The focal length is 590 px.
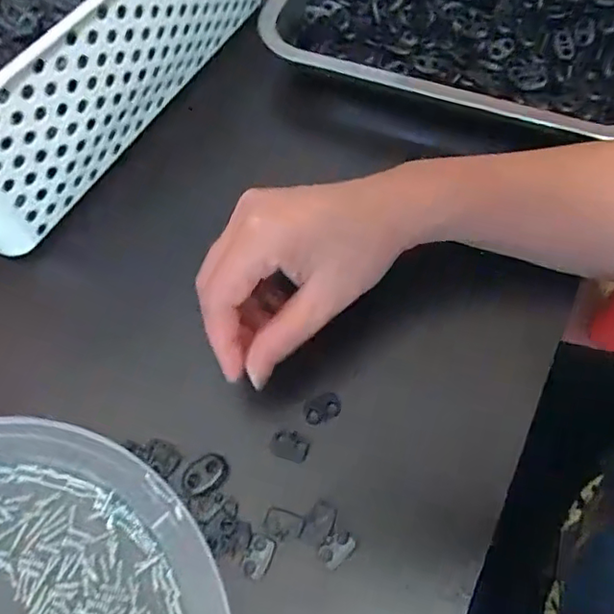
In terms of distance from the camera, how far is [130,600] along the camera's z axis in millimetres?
277

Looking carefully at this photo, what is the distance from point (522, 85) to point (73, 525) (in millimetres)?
368

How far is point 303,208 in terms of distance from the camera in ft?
0.90

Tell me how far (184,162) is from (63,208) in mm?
154

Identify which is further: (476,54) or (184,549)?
(476,54)

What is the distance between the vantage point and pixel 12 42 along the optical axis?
0.36m

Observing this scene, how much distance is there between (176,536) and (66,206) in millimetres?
203

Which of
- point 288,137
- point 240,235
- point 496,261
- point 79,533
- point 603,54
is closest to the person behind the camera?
point 240,235

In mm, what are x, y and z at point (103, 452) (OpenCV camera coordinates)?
(-96, 68, 298)

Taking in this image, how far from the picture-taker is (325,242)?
267 millimetres

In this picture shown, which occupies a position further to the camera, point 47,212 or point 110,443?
point 47,212

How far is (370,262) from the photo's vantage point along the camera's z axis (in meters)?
0.28

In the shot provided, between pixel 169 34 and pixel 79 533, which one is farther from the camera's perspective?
pixel 169 34

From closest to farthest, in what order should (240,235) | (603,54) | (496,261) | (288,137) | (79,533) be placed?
(240,235), (79,533), (496,261), (603,54), (288,137)

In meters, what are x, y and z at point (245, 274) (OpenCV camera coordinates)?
(-0.026, -0.015, 0.260)

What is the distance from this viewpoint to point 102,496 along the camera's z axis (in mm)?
295

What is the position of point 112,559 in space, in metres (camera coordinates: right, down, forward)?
(-0.086, 0.113, 0.284)

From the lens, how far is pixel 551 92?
377 millimetres

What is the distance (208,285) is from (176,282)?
0.856 feet

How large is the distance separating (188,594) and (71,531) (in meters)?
0.06

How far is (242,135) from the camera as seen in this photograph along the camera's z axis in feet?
1.61

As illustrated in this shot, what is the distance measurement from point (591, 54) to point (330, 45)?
187 millimetres

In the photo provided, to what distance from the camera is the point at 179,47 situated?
14.75 inches
